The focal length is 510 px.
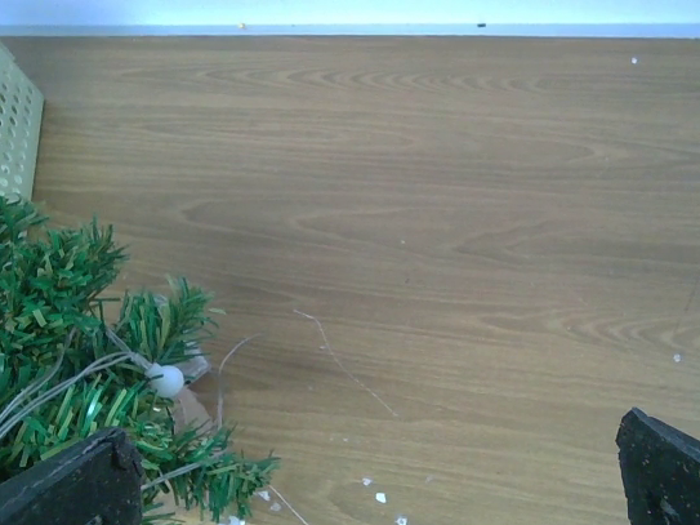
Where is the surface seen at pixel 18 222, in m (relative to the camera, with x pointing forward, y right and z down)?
(0.234, -0.149, -0.018)

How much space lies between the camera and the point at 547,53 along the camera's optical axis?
0.474 metres

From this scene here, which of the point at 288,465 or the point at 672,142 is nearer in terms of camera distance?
the point at 288,465

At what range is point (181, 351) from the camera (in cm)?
26.8

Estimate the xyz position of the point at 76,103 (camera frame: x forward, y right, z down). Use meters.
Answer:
(0.561, -0.294, -0.171)

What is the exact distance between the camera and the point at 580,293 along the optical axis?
366 millimetres

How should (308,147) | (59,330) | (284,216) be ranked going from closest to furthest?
1. (59,330)
2. (284,216)
3. (308,147)

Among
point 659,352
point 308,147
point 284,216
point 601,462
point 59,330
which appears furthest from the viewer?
point 308,147

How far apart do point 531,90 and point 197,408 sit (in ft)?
1.284

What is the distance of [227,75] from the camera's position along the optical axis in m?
0.538

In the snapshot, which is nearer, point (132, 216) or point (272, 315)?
point (272, 315)

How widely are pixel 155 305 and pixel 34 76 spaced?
1.578 feet

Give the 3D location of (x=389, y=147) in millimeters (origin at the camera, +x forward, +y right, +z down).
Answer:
(458, 36, -103)

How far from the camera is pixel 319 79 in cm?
51.2

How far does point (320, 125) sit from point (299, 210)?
0.095 meters

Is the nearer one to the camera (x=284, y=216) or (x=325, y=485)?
(x=325, y=485)

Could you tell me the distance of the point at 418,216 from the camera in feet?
1.381

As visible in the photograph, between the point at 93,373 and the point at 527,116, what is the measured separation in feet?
1.286

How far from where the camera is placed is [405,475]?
0.334 metres

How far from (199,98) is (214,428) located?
335mm

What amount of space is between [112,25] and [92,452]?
684 mm

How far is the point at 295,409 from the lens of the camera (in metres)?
0.368

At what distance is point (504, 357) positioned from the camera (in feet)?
1.167
